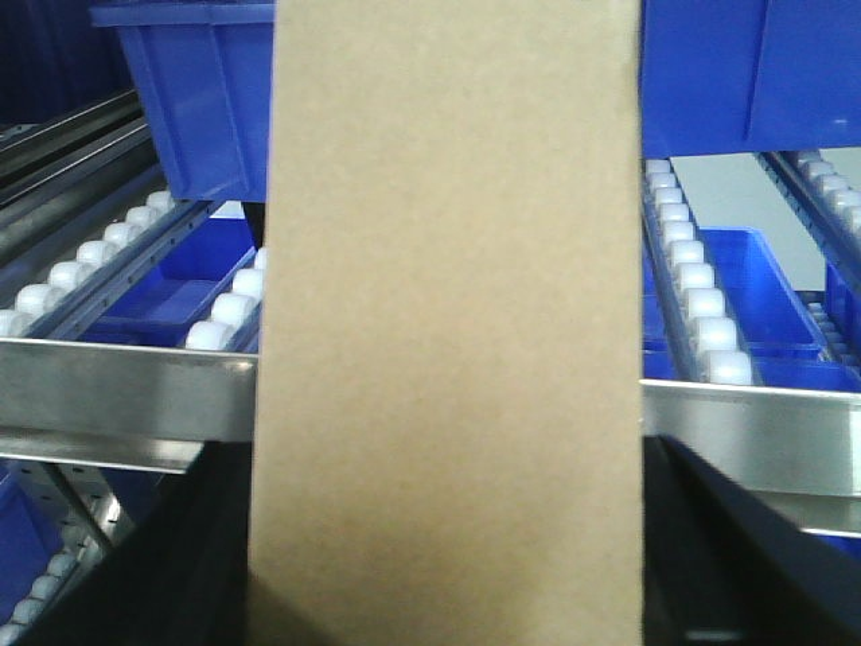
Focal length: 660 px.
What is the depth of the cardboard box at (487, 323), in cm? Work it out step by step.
True span ≈ 4.8 cm
Endpoints: (263, 323), (639, 323)
Span in the image = 639 - 263 = 376 px
Depth = focal length * true span / span in the image = 660 * 4.8 / 376 = 8.4 cm
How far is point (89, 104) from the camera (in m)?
0.836
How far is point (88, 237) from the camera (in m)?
0.606
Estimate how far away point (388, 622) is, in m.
0.084
